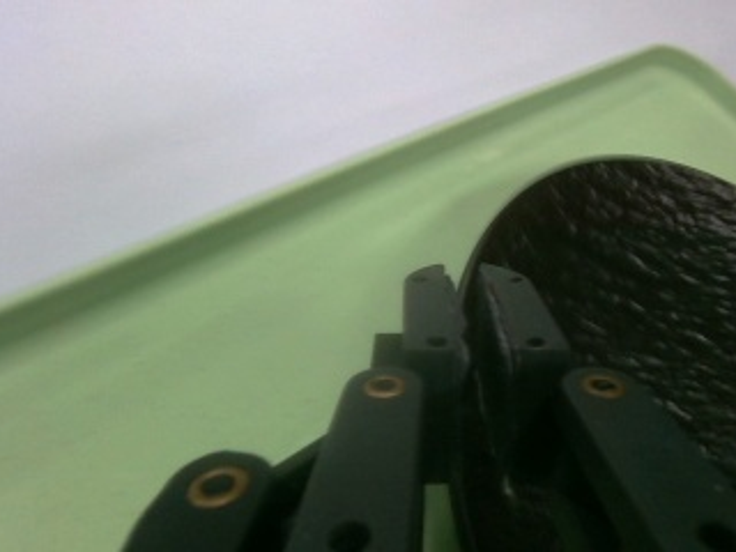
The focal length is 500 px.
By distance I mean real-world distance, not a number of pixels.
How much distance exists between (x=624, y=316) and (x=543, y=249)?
0.107ft

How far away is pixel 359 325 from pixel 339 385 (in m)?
0.018

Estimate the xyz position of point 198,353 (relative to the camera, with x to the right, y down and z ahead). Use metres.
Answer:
(-0.039, 0.018, 0.120)

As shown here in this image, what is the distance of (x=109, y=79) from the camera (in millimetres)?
158

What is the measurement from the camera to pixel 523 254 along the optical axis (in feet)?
0.502

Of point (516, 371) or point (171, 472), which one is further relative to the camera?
point (171, 472)

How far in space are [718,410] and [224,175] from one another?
0.157 meters

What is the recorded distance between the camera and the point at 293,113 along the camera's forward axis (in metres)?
0.173

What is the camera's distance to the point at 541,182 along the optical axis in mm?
166

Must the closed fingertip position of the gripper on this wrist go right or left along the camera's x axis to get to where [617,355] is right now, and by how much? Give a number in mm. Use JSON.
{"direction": "right", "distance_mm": 52}

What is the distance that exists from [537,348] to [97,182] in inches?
4.85

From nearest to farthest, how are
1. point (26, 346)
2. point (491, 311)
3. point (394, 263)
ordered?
1. point (491, 311)
2. point (26, 346)
3. point (394, 263)

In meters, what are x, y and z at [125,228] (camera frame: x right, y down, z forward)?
(-0.062, -0.012, 0.135)

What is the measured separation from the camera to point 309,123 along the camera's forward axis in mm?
172

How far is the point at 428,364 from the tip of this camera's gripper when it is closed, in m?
0.037

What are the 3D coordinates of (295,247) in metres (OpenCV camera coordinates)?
(-0.020, -0.008, 0.141)

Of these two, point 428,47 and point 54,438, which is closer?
point 54,438

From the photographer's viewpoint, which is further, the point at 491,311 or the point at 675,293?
the point at 675,293

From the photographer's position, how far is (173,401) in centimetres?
11.3

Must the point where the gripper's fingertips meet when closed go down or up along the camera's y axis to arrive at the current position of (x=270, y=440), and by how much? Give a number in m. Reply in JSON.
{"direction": "down", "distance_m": 0.029}

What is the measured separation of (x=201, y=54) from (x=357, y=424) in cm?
15.6

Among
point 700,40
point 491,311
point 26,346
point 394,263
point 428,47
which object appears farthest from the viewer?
point 700,40

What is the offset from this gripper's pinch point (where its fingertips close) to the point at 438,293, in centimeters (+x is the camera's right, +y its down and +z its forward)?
(-0.6, -0.4, -1.6)

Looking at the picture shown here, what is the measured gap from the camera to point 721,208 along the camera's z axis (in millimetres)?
176

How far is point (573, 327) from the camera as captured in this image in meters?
0.141

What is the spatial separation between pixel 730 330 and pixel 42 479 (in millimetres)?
189

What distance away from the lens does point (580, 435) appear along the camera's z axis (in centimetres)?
6.0
